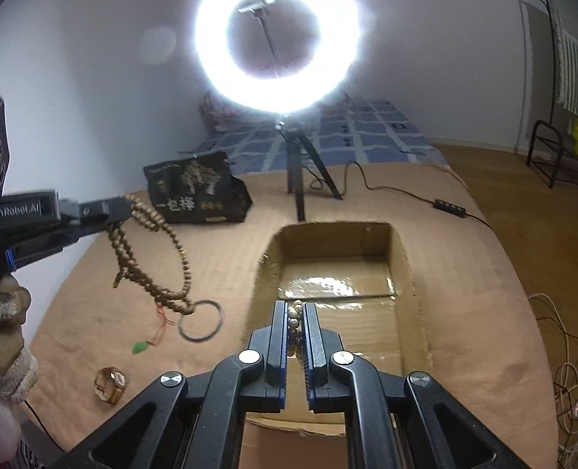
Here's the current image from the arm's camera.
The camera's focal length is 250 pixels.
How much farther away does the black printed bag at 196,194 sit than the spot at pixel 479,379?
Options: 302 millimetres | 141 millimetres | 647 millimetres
302 millimetres
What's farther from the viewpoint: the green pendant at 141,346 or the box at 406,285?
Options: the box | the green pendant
the green pendant
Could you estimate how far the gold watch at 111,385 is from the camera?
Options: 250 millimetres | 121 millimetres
250 millimetres
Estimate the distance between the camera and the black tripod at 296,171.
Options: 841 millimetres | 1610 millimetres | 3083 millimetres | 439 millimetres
439 millimetres
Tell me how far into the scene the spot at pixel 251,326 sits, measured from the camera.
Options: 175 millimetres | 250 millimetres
250 millimetres
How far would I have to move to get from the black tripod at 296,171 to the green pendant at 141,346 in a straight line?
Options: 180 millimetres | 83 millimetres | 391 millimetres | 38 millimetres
391 millimetres
